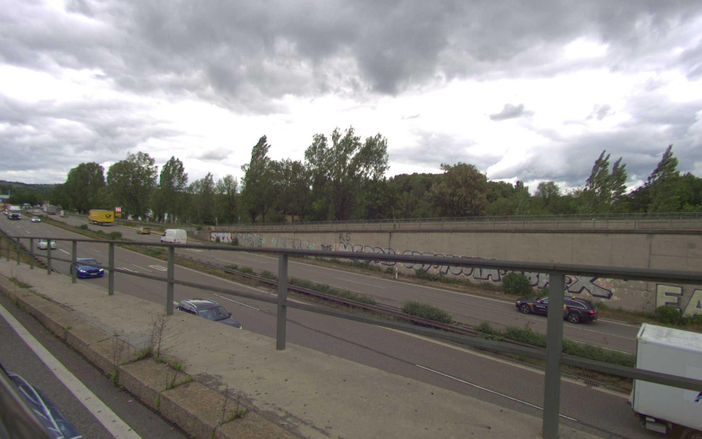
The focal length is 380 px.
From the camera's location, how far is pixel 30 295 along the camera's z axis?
7.29 metres

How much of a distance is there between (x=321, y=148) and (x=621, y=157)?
41800 millimetres

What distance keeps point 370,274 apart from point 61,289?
33.6 m

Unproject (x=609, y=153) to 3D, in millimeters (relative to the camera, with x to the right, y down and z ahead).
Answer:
(25762, -6366, 38276)

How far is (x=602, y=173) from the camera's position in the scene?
37481 millimetres

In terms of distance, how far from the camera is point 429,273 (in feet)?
124

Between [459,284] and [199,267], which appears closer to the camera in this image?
[459,284]

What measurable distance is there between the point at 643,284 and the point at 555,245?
6.02 m

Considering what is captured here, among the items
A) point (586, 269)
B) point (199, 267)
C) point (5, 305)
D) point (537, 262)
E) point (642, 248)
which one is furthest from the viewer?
point (199, 267)

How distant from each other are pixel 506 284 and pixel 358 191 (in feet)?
118

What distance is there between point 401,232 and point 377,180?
57.4 feet

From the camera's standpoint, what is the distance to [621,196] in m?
41.6

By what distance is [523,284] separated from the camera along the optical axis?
104ft

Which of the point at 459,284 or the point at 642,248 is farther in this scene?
the point at 459,284

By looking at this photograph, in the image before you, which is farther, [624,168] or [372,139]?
[372,139]

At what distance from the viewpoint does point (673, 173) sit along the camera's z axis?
112ft

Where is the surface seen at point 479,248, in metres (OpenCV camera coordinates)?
(11.55, 2.56, 34.54)

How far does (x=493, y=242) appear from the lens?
3373cm

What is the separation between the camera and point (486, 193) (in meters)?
46.6

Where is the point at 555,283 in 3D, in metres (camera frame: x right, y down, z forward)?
(16.19, 4.95, 30.56)

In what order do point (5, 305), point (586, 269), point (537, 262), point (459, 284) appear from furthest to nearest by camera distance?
1. point (459, 284)
2. point (537, 262)
3. point (586, 269)
4. point (5, 305)

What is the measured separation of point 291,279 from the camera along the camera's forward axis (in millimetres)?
29465

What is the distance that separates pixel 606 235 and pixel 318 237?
100 ft
